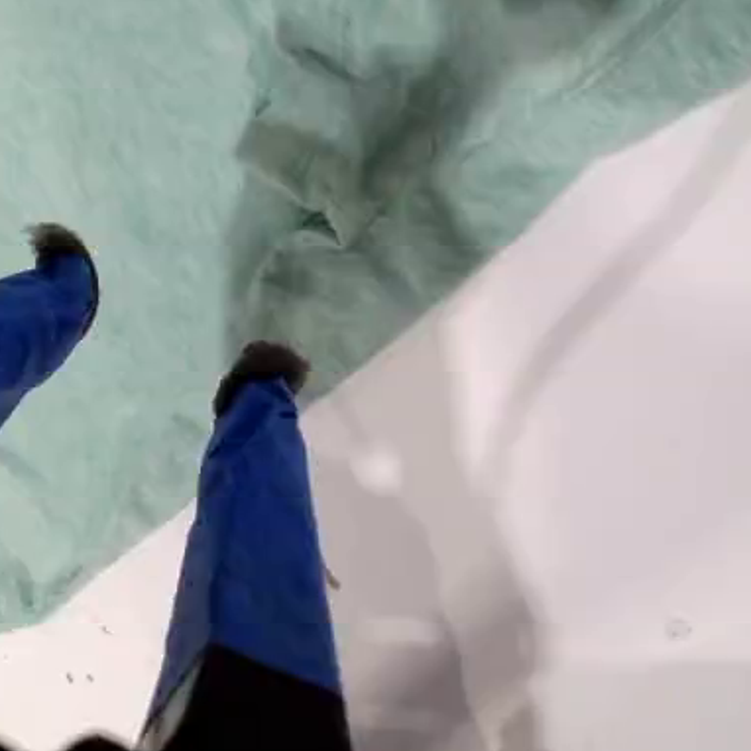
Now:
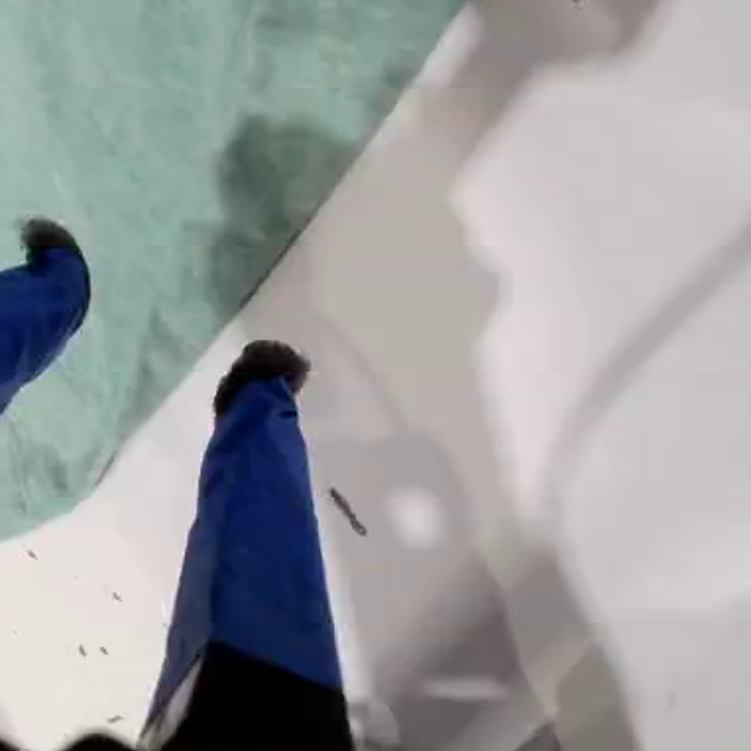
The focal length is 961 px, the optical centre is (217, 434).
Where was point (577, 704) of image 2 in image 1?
[517, 744]
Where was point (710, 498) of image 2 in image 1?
[640, 576]
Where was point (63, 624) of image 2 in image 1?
[52, 648]
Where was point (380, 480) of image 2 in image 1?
[357, 540]
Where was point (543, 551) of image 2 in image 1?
[496, 611]
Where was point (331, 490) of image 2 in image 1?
hidden
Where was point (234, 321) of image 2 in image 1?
hidden
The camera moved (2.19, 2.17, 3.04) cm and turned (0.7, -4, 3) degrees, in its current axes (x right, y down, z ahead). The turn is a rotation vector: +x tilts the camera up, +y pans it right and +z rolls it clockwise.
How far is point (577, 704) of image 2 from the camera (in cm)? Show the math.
Match in image 1: (517, 744)
Lens distortion: small
Corrected for the turn = (517, 744) rotated by (-0.7, 4, -3) degrees = (611, 747)
Shift in y = 747 - 704 = 43 px
Pixels from centre = 747 - 434 = 313 px
Depth = (focal length × move down - pixels from centre × move ahead) / shift = (961 × 2.17 - 313 × 3.04) / 43 = (2085.37 - 951.52) / 43 = 1133.85 / 43 = 26.4 cm
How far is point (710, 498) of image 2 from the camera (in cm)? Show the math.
Match in image 1: (640, 576)
Lens distortion: small
Corrected for the turn = (640, 576) rotated by (-0.7, 4, -3) degrees = (731, 568)
Shift in y = 568 - 498 = 70 px
Pixels from centre = 568 - 434 = 134 px
Depth = (focal length × move down - pixels from centre × move ahead) / shift = (961 × 2.17 - 134 × 3.04) / 70 = (2085.37 - 407.36) / 70 = 1678.01 / 70 = 24.0 cm
